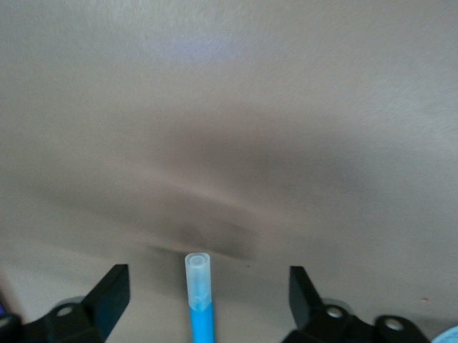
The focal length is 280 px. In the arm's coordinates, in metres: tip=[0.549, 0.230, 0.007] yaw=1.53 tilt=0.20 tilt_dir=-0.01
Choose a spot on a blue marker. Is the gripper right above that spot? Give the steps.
Blue marker: at (196, 261)
Where the gripper would land: (213, 260)
Offset right in the image ≈ -0.011 m
Offset up in the image ≈ 0.001 m
Image right, in the arm's axes = (cos(yaw), sin(yaw)) = (cos(1.53), sin(1.53)) = (0.041, 0.999)
Image up, in the arm's axes = (-sin(yaw), cos(yaw)) = (-0.999, 0.041)
Move = offset right × image right + offset up × image up = -0.011 × (0.041, 0.999) + 0.001 × (-0.999, 0.041) = (-0.001, -0.011) m
New position = tip + move = (0.549, 0.230) + (-0.001, -0.011) = (0.548, 0.219) m
Length of the move = √((-0.001)² + (-0.011)²) = 0.011 m
Lined up (within 0.02 m)? 0.011 < 0.02, so yes
